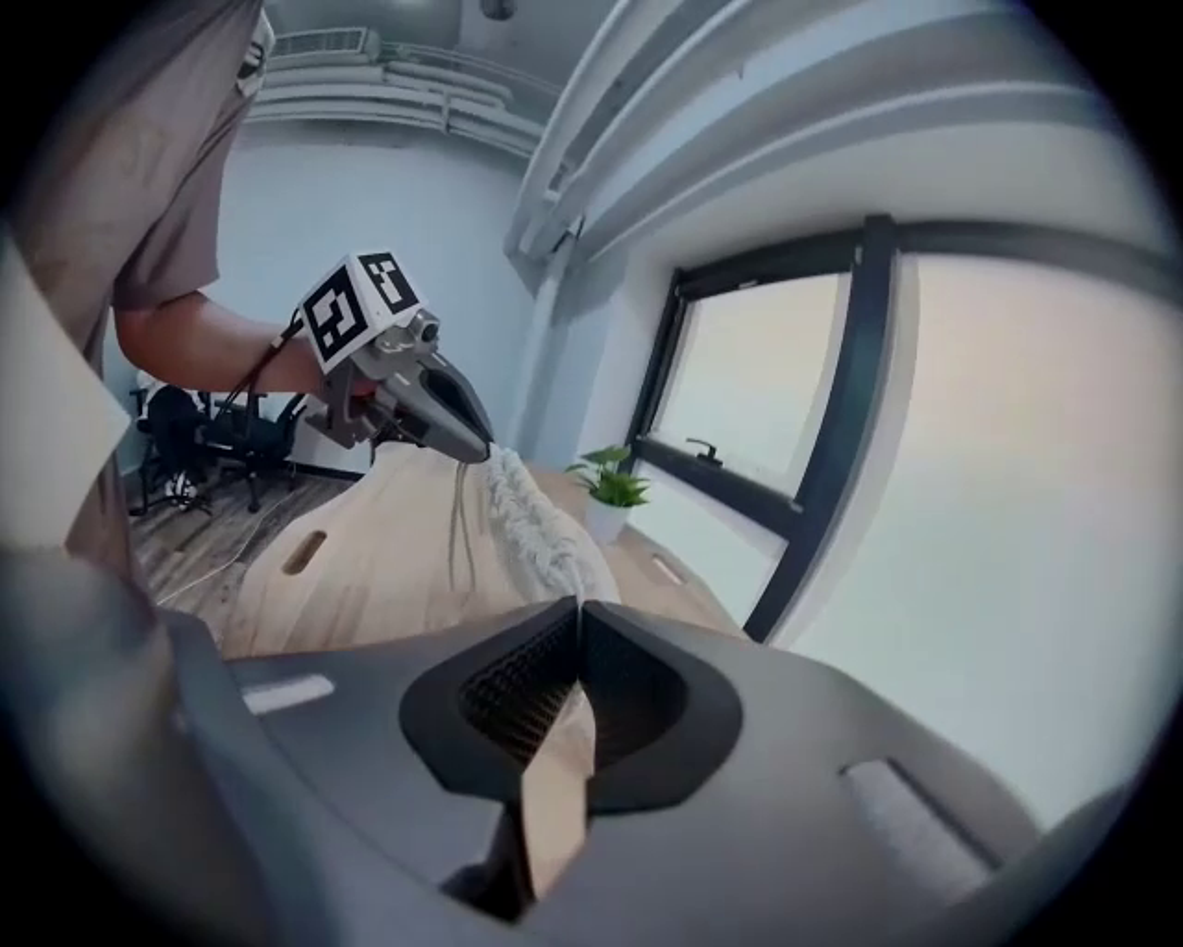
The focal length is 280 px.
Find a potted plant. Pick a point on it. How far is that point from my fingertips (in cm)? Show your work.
Where the fingertips would meet: pixel (575, 603), depth ~ 10.7 cm
Potted plant: pixel (614, 491), depth ~ 59.3 cm
Forward = object depth - fingertip depth = 59.3 - 10.7 = 48.6 cm
Right of the fingertips ~ 5.3 cm
Down from the fingertips ~ -1.2 cm
Straight-line distance = sqrt(forward**2 + right**2 + down**2) = sqrt(48.6**2 + 5.3**2 + (-1.2)**2) = 48.9 cm
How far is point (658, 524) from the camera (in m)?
1.140
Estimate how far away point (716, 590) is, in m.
0.847
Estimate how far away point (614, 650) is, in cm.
8.5
